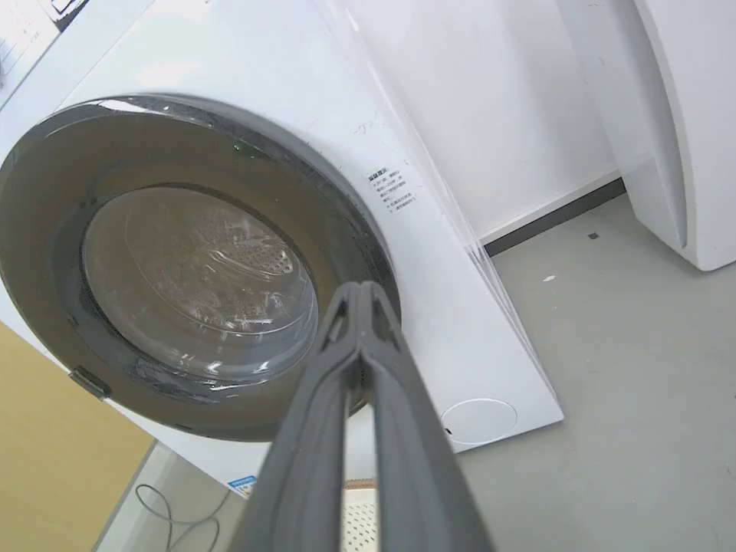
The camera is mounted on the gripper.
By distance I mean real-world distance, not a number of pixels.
| the spot at 116,455 to the spot at 127,141 dist | 111.5 centimetres. |
| depth at the spot at 444,391 | 53.8 centimetres. |
| distance from camera to the spot at 235,176 | 34.1 centimetres. |
| camera depth of the spot at 642,257 | 74.1 centimetres. |
| the spot at 146,242 z distance from camera | 46.9 centimetres. |
| farther object (the spot at 576,402 | the spot at 127,141) | The spot at 576,402. |
| the spot at 116,455 depth | 106.4 centimetres. |
| spatial distance the spot at 444,391 to the spot at 576,402 | 23.8 centimetres. |
